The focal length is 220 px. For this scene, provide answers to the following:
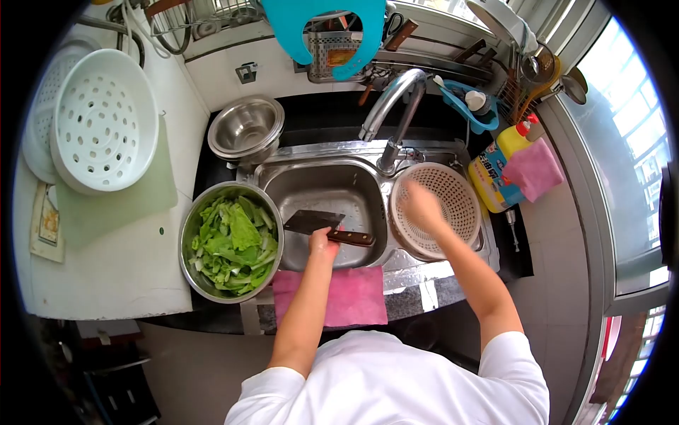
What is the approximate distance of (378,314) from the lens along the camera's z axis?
1.662ft

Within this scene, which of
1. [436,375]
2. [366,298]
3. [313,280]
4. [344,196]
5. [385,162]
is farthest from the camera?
[344,196]

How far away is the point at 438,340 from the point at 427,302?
2.394ft

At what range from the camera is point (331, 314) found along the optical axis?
50.4cm

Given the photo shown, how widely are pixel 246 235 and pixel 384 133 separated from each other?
1.717 ft

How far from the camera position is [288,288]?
50.7 cm

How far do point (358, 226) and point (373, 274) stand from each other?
26.2 centimetres

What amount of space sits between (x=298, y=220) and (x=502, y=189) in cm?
62.5

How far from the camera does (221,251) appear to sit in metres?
0.43

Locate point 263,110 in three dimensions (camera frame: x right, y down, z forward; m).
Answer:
(-0.228, -0.293, 0.523)

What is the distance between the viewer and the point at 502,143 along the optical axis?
470 millimetres

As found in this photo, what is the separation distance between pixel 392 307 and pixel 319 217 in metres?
0.31

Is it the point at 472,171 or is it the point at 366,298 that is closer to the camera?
the point at 366,298

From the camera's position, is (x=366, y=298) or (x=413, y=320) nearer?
(x=366, y=298)

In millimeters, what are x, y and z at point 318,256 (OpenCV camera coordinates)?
(-55, 85, 445)

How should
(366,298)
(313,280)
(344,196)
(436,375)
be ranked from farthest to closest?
1. (344,196)
2. (366,298)
3. (313,280)
4. (436,375)

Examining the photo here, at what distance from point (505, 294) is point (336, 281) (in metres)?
0.39

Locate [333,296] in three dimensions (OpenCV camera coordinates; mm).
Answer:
(-31, 201, 520)

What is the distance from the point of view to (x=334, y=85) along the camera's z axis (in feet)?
2.00

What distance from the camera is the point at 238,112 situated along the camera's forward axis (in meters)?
0.53

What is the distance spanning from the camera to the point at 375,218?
28.96 inches

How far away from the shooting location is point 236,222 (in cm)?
47.8
